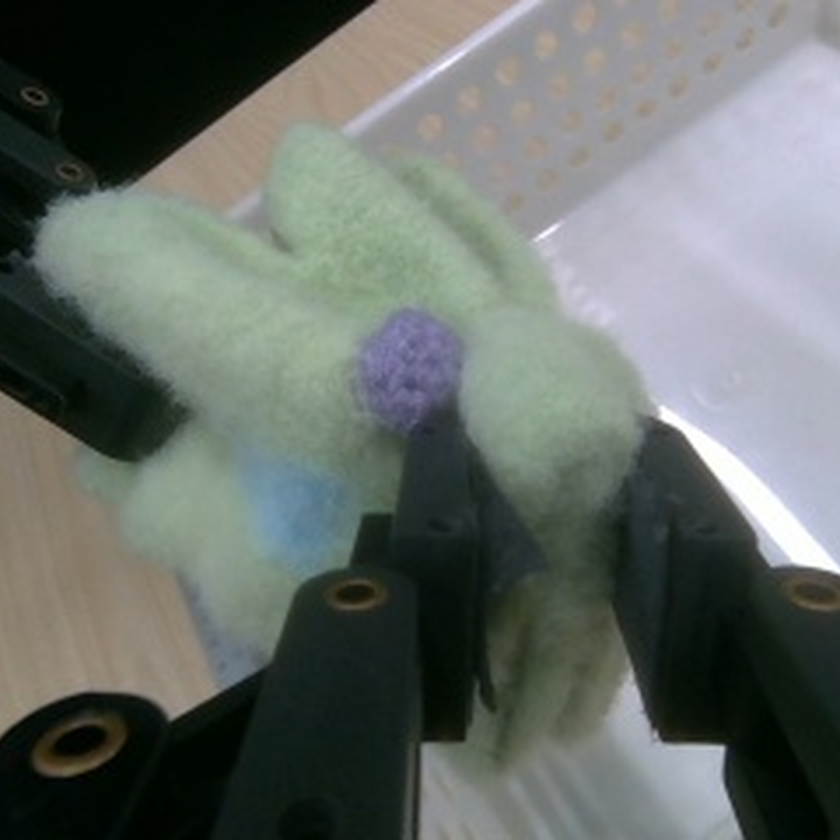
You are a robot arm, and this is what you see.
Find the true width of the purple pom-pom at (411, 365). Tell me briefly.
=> 0.013 meters wide.
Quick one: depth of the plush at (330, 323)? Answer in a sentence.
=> The camera is 0.093 meters from the plush at (330, 323).
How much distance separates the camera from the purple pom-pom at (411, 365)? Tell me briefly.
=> Depth: 0.089 meters.
